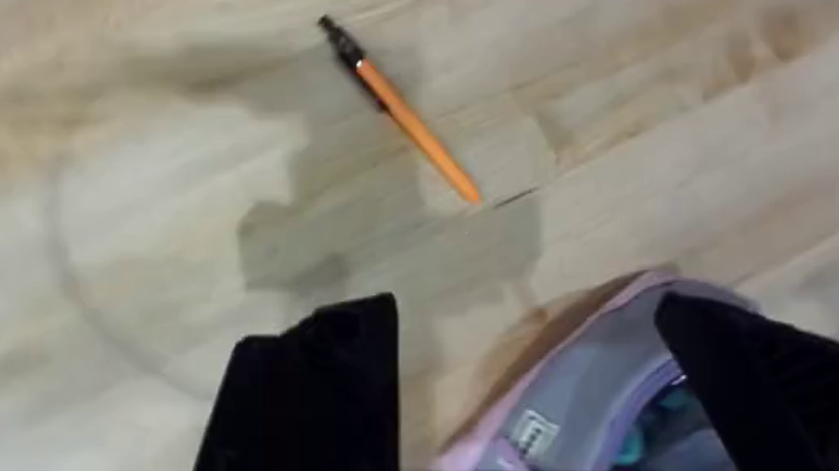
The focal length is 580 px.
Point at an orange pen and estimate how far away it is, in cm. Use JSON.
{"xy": [360, 66], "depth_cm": 34.6}
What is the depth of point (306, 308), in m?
0.369
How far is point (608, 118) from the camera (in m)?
0.392
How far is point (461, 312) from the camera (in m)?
0.392
